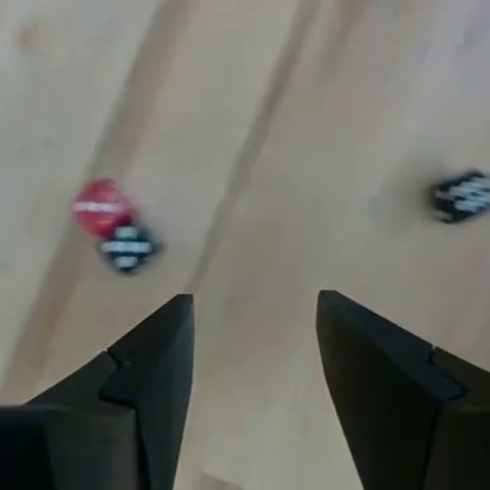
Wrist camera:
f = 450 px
In the gripper frame, the vertical correction needed to align with the tiny red die at (105, 210) is 2 centimetres up.
The left/right gap between the gripper fingers and the tiny red die at (105, 210) measures 4 centimetres to the left.
The fingertips would draw even with the tiny red die at (105, 210) after a forward move of 3 centimetres.
